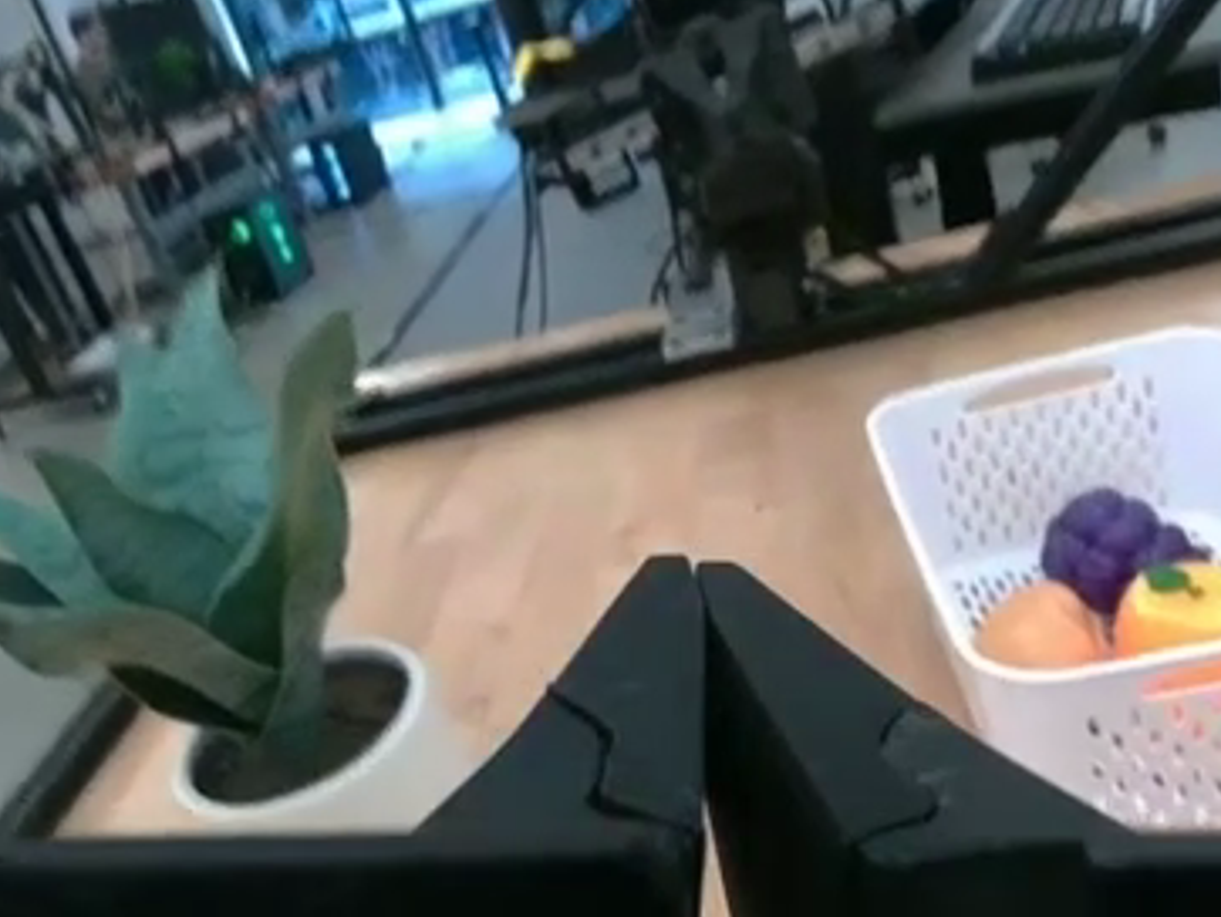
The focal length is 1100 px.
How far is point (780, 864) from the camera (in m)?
0.076
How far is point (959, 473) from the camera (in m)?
0.462
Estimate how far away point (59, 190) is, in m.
3.867
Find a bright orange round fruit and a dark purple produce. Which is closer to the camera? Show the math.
Bright orange round fruit: at (1192, 605), depth ≈ 35.3 cm
Dark purple produce: at (1111, 537), depth ≈ 39.7 cm
Depths: 35.3 < 39.7
Answer: bright orange round fruit
